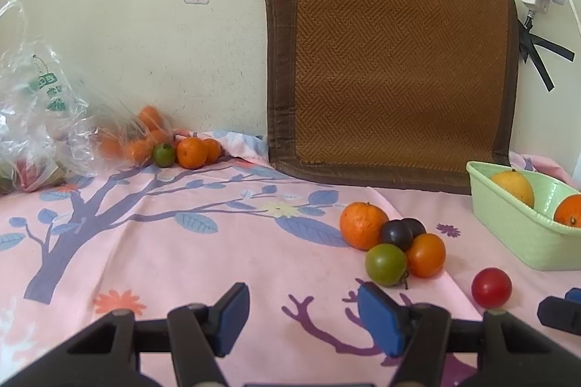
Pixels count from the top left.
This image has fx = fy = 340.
> Please tell me the depth of the small orange @ (x=192, y=151) as seen from the camera. Tell me briefly.
It's roughly 37.1 centimetres from the lens.
> For a two-finger grasp, how wide is the orange tomato-like fruit @ (x=362, y=219)? Tell me briefly.
Probably around 3.2 centimetres.
> Can you tell how far the pink floral sheet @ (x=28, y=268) is from the camera? Tell me briefly.
Depth: 17.4 centimetres.
